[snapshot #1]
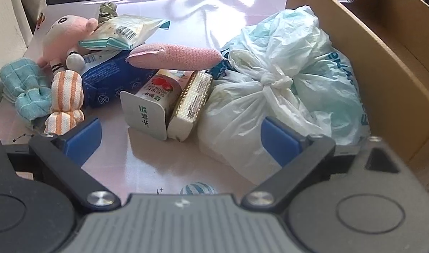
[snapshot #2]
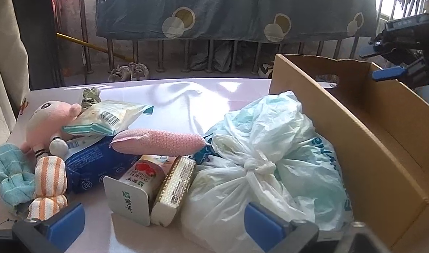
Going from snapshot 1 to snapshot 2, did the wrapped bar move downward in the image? yes
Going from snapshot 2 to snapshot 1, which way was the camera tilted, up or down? down
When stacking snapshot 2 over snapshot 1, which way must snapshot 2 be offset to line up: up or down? up
